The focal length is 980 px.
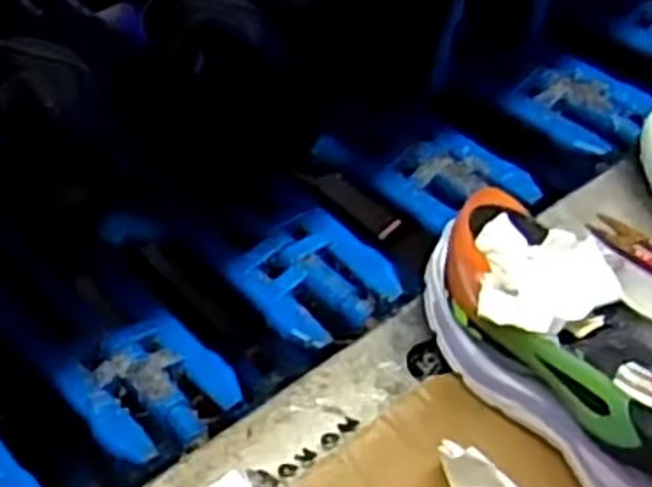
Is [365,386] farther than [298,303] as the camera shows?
No

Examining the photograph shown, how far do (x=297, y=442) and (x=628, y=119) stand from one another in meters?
0.403

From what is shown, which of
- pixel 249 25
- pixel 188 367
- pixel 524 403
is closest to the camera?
pixel 524 403

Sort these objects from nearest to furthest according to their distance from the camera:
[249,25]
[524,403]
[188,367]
[524,403], [188,367], [249,25]

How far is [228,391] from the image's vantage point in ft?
2.002

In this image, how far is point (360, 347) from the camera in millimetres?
597

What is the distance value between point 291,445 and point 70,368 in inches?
6.37

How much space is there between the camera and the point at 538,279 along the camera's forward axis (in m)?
0.554

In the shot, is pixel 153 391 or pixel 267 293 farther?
pixel 267 293

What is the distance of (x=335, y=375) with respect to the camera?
0.582m

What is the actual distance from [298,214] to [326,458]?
22.1 cm

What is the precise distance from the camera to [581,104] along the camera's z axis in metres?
0.806

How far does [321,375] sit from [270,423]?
0.145 feet

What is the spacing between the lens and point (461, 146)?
2.525 feet

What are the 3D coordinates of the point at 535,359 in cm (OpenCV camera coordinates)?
(10.9, 6.2, 52.5)

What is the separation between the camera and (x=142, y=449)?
0.576 m

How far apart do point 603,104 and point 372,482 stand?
1.363 ft

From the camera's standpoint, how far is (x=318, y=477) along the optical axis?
532mm

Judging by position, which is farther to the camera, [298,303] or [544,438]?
[298,303]

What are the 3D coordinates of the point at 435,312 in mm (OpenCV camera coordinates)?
(64, 41, 586)

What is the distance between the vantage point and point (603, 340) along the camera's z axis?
21.45 inches

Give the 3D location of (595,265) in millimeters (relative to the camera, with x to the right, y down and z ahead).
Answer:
(145, 13, 553)

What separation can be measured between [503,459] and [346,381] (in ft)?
0.332
